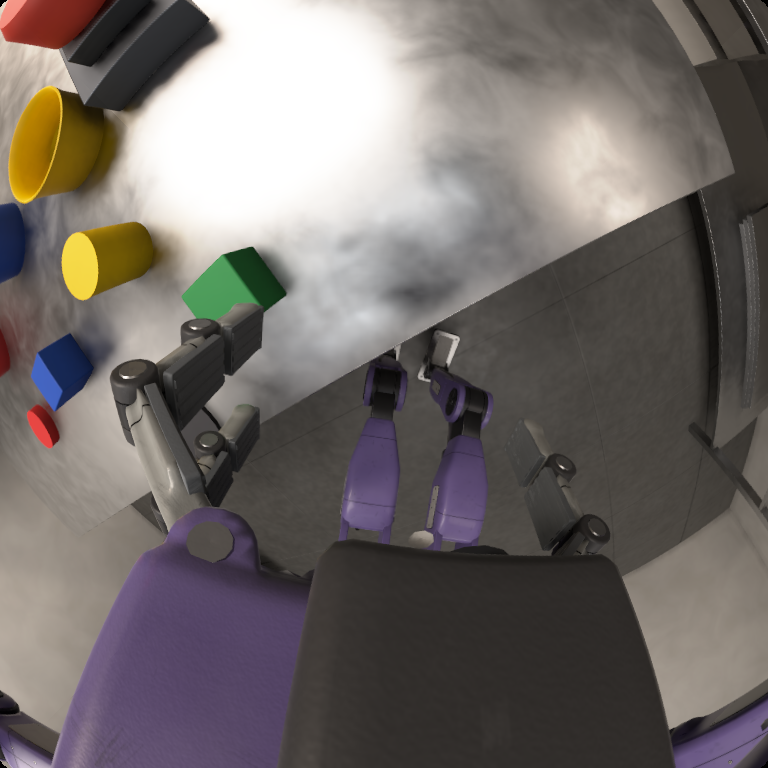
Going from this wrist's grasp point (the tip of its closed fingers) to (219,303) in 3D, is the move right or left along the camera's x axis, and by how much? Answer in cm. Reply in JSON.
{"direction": "left", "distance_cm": 11.6}

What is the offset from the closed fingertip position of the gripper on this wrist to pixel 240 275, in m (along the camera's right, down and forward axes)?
(-0.098, -0.083, 0.038)

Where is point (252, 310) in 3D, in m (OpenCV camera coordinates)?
(-0.054, -0.030, 0.123)

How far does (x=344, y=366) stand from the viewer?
0.274 meters

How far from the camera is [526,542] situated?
1782 millimetres

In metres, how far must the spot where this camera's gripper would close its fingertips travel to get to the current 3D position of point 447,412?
0.612

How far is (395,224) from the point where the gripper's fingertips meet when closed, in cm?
14.1

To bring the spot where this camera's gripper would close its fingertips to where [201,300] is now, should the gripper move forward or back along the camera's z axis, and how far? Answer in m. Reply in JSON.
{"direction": "forward", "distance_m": 0.044}

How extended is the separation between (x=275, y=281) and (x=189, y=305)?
2.72 inches

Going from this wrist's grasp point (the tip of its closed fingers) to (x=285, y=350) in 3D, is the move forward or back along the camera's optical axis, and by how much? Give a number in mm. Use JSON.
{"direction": "forward", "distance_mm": 115}

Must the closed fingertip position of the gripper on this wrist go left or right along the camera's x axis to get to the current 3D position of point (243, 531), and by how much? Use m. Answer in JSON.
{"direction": "left", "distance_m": 0.025}

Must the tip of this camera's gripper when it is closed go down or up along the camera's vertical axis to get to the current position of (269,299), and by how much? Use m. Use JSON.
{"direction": "up", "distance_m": 0.071}

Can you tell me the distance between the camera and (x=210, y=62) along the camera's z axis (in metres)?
0.142

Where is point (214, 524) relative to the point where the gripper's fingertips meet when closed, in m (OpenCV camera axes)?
(-0.029, 0.011, -0.111)

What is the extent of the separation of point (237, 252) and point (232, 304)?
39 millimetres

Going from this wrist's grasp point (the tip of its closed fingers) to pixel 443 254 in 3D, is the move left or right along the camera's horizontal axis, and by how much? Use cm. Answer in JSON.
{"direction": "right", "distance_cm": 4.1}

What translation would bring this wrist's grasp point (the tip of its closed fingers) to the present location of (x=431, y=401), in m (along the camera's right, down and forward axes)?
(0.188, 0.059, 1.140)

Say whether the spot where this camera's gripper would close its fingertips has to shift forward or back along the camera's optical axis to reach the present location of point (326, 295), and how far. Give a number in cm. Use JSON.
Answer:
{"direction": "forward", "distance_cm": 9.1}

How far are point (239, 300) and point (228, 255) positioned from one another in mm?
32

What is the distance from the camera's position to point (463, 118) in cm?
17.2
